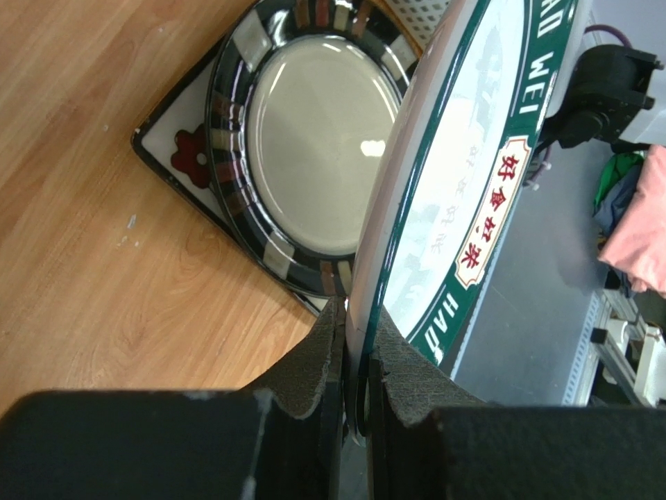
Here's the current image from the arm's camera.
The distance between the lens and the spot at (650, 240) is 74 centimetres.
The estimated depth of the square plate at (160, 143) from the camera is 26 centimetres.
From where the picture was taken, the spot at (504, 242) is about 55 centimetres away.
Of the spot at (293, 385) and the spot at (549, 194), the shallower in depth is the spot at (293, 385).
